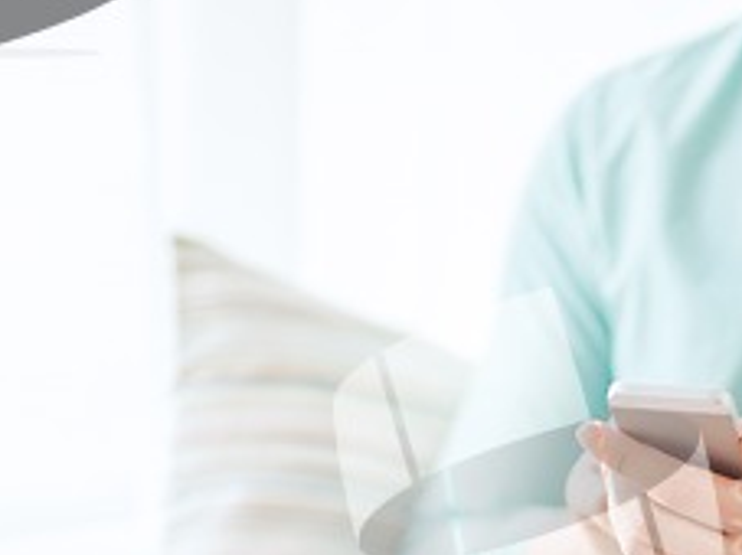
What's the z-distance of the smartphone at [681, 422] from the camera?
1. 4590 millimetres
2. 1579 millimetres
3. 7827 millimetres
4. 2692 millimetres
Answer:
2
